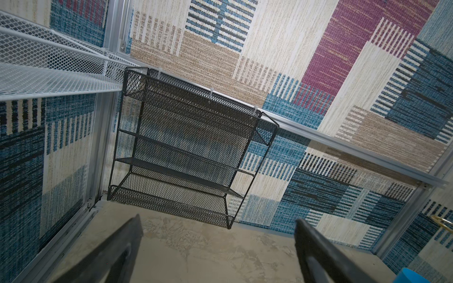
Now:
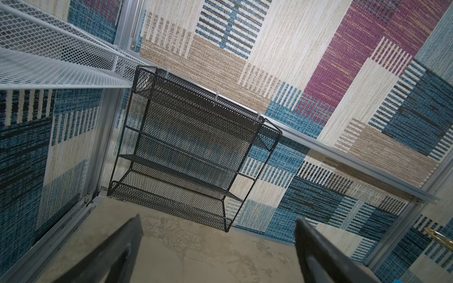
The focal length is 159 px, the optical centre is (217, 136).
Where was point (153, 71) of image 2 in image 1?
[145, 71]
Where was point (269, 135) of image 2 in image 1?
[268, 128]
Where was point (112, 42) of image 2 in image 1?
[101, 45]
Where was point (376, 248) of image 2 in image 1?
[384, 236]
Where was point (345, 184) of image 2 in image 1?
[349, 173]
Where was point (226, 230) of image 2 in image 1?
[229, 227]
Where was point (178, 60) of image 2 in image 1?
[170, 59]
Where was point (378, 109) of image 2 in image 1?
[380, 94]
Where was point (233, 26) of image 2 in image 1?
[223, 19]
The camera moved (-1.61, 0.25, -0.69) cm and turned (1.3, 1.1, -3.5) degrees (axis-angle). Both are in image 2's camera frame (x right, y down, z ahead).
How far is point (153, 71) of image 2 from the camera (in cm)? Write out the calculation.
In image 1: (145, 71)
Lens distortion: small
Corrected for the turn = (145, 71) rotated by (-1.3, -1.1, 3.5) degrees = (146, 70)
Disparity in x = 146 - 153 = -7 px, too small to triangulate
Depth ≈ 40.2 cm
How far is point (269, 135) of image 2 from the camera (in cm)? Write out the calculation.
In image 1: (268, 128)
Lens distortion: small
Corrected for the turn = (268, 128) rotated by (-1.3, -1.1, 3.5) degrees = (265, 135)
Disparity in x = 265 - 269 = -4 px, too small to triangulate
Depth ≈ 50.4 cm
